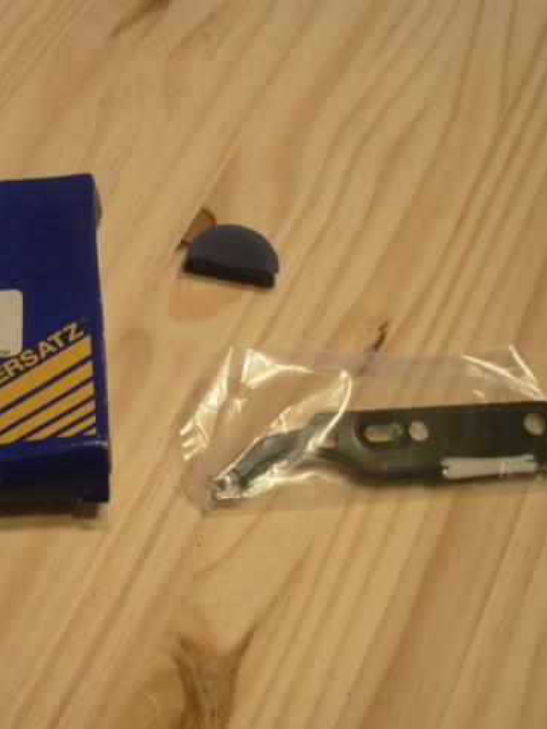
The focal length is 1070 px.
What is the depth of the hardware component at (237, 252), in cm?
40.1
